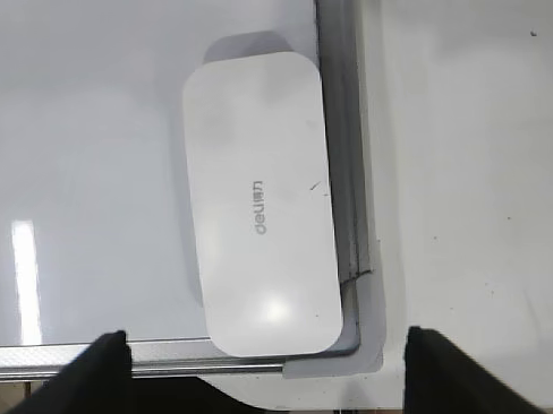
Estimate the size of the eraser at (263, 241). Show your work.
Actual span ≈ 15.1 cm
Edge pixels: (245, 35), (274, 355)
Apparent span = √((274 - 245)² + (355 - 35)²) = 321 px
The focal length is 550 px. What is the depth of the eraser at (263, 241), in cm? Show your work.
Distance from the camera = focal length × actual span / apparent span = 550 × 15.1 / 321 = 25.9 cm
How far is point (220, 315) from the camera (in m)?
0.245
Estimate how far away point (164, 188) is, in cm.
27.7
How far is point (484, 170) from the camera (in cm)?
26.2
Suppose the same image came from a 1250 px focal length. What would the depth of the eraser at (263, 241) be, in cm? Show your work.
Distance from the camera = focal length × actual span / apparent span = 1250 × 15.1 / 321 = 58.8 cm
